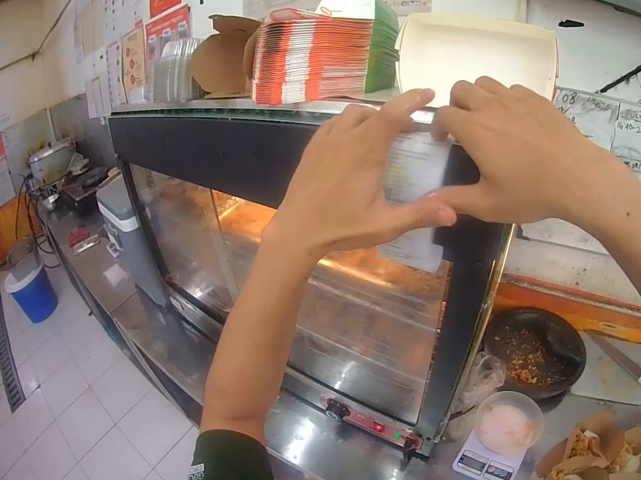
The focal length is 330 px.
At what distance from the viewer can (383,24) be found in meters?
0.40

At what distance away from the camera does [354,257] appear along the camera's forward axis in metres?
0.55

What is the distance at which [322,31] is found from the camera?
12.13 inches

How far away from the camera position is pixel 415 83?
38.6 centimetres

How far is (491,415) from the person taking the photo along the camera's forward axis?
59.3cm

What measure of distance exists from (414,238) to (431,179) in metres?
0.05

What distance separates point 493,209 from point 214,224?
0.47 metres

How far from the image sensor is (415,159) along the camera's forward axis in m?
0.26

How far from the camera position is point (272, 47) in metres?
0.32

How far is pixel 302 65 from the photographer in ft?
1.06

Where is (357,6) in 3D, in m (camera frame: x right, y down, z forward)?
(0.038, -0.332, 0.387)

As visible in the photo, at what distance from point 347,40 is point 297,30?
7.0cm

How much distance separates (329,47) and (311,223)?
214 millimetres

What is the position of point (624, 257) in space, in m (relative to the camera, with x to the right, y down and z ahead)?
(0.168, 0.012, 0.128)

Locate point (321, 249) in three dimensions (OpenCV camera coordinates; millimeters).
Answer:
(0, 7, 242)

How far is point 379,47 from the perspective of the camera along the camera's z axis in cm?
40.2

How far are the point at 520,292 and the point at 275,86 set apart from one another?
2.756 feet
